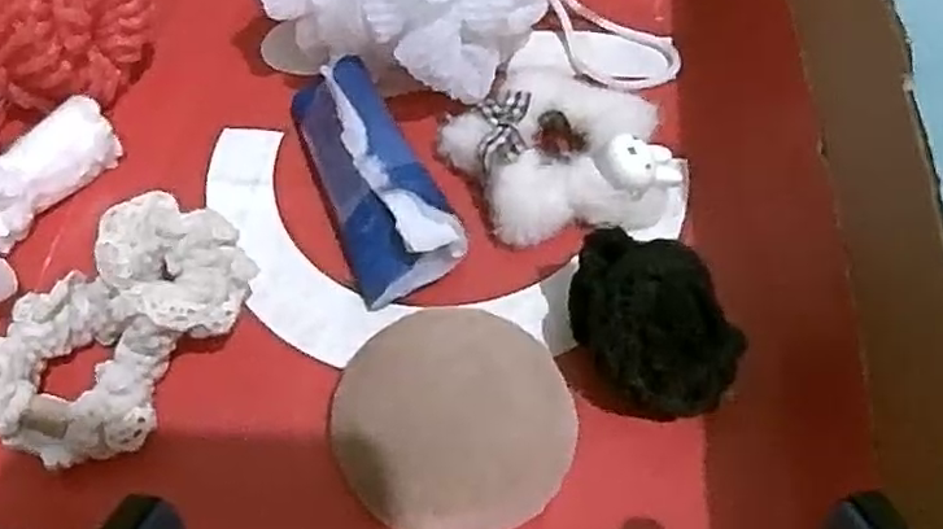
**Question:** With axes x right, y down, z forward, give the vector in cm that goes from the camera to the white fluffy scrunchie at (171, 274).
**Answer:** -7.6, -0.1, 17.2

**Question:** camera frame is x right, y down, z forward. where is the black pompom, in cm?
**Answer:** 2.9, 0.8, 16.1

